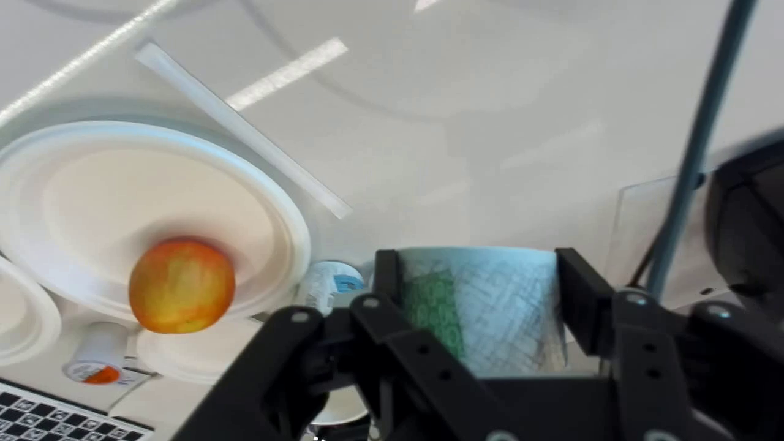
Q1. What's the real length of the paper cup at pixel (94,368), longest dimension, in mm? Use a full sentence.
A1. The span of the paper cup at pixel (94,368) along its longest direction is 57 millimeters.

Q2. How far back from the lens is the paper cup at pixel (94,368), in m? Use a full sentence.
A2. The distance from the camera to the paper cup at pixel (94,368) is 0.414 meters.

